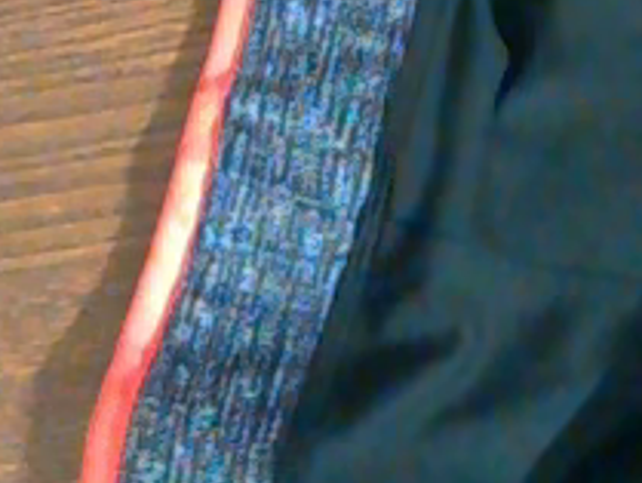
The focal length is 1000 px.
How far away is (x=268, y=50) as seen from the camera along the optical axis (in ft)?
0.758

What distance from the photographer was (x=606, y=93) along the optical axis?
9.58 inches

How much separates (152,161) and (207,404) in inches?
2.37

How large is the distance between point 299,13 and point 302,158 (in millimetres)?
34

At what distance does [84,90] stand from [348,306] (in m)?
0.082

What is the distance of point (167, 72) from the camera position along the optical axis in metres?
0.242

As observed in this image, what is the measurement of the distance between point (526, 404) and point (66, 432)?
0.351 feet

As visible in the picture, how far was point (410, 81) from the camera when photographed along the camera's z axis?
23.4cm

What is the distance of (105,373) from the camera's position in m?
0.225

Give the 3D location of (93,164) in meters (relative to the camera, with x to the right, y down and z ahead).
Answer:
(-0.055, -0.018, 0.239)

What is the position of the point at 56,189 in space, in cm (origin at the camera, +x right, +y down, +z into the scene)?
(-6.3, -1.2, 23.8)

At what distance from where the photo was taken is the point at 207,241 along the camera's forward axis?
0.225 m

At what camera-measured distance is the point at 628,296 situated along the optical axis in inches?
9.27

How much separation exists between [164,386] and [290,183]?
0.175ft

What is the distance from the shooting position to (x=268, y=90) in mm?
229

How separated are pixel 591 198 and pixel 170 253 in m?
0.100

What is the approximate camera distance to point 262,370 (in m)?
0.224

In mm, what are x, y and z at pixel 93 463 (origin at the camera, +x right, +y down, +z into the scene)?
(-50, 49, 218)
